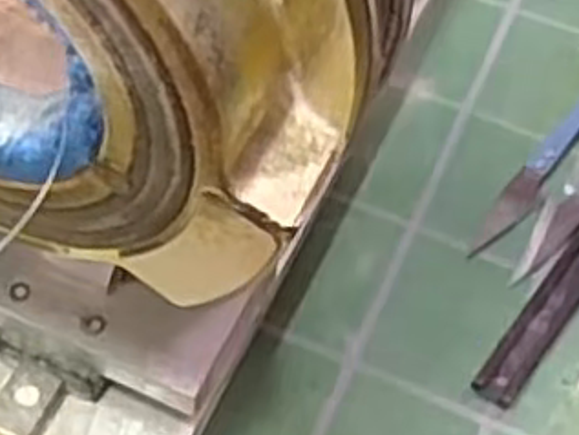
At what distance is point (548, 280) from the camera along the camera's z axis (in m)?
0.32

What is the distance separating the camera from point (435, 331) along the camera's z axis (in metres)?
0.32

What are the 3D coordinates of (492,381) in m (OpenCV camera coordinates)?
(0.054, 0.043, 0.306)

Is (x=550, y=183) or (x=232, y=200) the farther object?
(x=550, y=183)

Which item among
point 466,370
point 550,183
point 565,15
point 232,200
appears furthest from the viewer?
point 565,15

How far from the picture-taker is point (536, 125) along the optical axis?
1.180 ft

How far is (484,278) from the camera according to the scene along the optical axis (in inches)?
12.82

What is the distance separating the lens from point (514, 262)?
0.33 meters

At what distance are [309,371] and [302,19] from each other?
0.535 feet

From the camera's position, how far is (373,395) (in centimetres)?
30.4

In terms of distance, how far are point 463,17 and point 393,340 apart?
0.404 ft

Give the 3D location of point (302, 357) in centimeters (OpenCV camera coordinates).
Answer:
(0.3, 3.7, 31.0)

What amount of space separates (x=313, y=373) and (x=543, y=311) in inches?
2.62

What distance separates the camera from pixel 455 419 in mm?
302

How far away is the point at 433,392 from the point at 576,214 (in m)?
0.07

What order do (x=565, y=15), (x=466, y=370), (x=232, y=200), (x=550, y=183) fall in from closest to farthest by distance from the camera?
(x=232, y=200) < (x=466, y=370) < (x=550, y=183) < (x=565, y=15)

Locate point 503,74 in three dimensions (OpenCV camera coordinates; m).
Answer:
(0.069, -0.046, 0.369)

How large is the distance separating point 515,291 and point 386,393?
0.05 m

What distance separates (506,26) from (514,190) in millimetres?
68

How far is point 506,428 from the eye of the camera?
0.985 ft

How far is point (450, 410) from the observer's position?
30.3 cm

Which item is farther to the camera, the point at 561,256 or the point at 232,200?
the point at 561,256
